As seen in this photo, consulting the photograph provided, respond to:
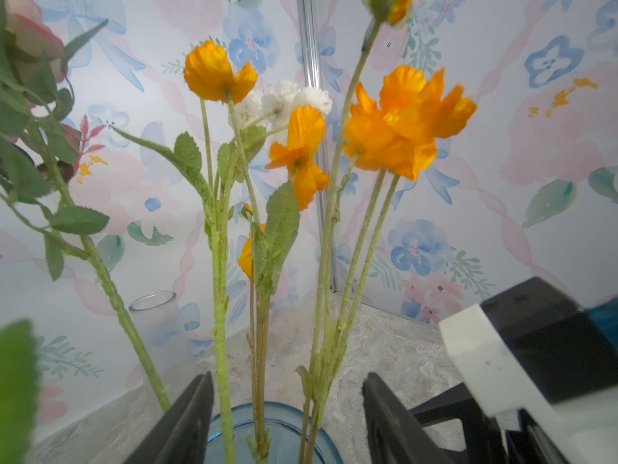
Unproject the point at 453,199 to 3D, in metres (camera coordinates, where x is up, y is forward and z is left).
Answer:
(0.064, 0.586, -0.305)

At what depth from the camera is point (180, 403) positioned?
0.07m

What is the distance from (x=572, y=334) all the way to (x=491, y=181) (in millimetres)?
523

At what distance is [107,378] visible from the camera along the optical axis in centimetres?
47.0

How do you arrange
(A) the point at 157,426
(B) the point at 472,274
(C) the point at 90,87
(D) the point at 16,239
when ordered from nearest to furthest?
(A) the point at 157,426 → (D) the point at 16,239 → (C) the point at 90,87 → (B) the point at 472,274

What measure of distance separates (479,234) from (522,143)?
0.556 ft

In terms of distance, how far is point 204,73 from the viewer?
0.16 m

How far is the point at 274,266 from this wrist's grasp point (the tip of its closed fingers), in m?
0.07

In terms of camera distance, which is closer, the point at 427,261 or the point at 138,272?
the point at 138,272

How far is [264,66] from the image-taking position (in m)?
0.67

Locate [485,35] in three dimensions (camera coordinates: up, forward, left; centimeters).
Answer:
(31.9, 48.7, -30.3)

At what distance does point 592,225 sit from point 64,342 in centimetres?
90.7

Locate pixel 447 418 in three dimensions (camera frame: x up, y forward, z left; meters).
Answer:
(-0.113, 0.173, -0.088)

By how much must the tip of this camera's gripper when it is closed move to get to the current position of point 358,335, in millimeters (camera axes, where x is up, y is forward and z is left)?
(-166, 502, -117)

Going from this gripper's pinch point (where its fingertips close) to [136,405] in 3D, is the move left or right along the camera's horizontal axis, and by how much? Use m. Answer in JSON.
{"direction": "left", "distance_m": 0.312}

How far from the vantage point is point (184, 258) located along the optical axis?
0.56m

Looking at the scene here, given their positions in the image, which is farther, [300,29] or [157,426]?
[300,29]

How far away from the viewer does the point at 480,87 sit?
510 millimetres

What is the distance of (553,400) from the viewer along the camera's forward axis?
0.10 metres

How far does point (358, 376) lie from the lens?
0.48m

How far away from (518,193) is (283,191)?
0.53m

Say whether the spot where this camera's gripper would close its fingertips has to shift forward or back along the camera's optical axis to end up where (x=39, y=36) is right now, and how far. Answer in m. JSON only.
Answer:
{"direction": "forward", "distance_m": 0.062}

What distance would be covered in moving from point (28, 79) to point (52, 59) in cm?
2.7

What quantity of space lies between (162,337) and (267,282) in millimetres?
311

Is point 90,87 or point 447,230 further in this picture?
point 447,230

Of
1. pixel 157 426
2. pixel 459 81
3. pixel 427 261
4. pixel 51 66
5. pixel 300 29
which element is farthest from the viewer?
pixel 300 29

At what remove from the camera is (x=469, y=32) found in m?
0.50
